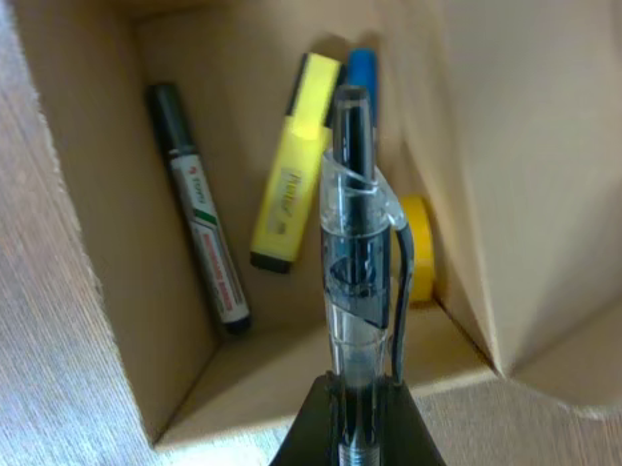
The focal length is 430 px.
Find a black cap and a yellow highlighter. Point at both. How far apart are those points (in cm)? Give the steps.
Black cap: at (175, 140), depth ≈ 22.6 cm
Yellow highlighter: at (305, 135), depth ≈ 22.7 cm
Gap across the image ≈ 6.8 cm
Depth gap = 22.7 - 22.6 = 0.1 cm
Total distance = √(gap across the image² + depth gap²) = √(6.8² + 0.1²) = 6.8 cm
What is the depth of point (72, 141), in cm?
15.2
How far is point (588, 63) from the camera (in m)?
0.195
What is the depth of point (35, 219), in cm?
24.2
